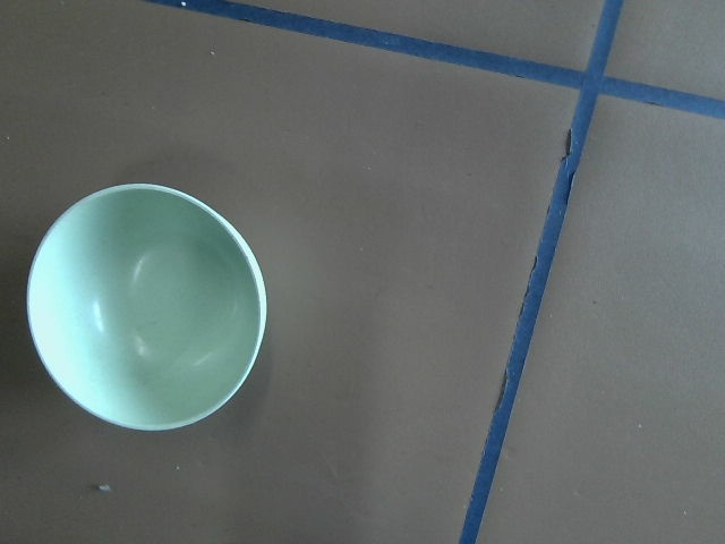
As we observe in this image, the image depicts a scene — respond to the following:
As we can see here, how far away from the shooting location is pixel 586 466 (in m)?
0.321

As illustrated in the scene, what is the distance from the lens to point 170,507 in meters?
0.350

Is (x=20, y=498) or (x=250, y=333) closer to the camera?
(x=250, y=333)

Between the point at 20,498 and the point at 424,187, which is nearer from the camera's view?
the point at 424,187

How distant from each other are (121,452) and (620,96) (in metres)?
0.384

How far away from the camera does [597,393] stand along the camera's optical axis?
31.7cm

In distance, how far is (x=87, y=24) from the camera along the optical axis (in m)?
0.328

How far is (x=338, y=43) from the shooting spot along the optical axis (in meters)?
0.314

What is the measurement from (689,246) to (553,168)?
91 mm

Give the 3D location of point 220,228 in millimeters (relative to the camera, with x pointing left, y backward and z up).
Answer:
(82, -298, 24)

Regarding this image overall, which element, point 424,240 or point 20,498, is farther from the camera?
point 20,498

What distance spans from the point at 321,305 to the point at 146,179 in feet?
0.450

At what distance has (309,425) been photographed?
336 millimetres

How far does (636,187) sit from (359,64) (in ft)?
0.584

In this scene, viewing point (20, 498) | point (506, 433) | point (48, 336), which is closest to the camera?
point (48, 336)

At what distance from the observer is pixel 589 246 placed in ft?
1.017

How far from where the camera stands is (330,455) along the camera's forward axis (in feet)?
1.103

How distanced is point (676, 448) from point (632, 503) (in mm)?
43

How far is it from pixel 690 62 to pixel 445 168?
149 millimetres

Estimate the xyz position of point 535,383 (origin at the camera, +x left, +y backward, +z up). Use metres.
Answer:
(-0.105, -0.320, -0.069)

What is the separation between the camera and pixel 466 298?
12.59 inches

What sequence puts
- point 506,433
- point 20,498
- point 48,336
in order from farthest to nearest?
point 20,498, point 506,433, point 48,336

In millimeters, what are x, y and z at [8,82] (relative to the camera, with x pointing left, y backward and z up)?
(230, -337, 122)
